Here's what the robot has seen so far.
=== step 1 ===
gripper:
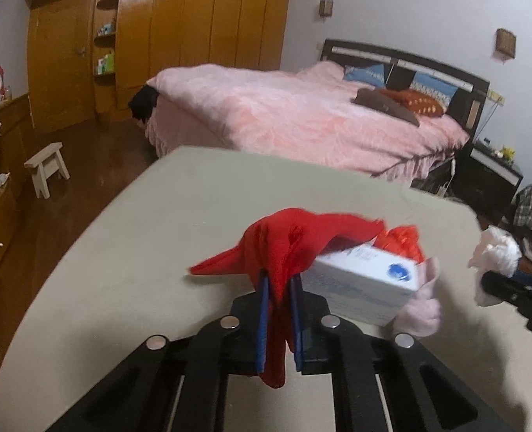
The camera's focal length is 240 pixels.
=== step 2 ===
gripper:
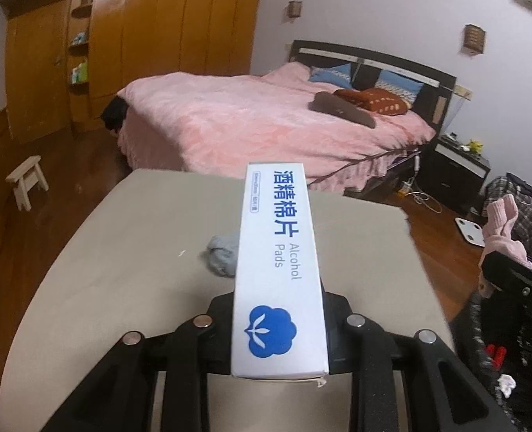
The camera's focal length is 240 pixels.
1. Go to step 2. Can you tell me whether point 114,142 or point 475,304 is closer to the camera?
point 475,304
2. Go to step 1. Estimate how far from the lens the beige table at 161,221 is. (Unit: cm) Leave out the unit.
25.0
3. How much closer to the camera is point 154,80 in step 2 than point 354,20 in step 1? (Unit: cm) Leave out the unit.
58.2
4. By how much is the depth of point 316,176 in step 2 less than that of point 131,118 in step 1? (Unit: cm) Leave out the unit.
161.5
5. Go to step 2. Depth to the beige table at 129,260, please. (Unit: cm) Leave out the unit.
28.2
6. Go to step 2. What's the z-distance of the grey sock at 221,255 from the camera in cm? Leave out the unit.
26.7
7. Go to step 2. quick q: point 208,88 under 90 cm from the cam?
No
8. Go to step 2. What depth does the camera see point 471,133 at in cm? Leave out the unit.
138.4
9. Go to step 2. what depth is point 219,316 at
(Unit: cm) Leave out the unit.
8.1
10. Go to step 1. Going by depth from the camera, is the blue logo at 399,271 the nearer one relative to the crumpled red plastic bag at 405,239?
Yes
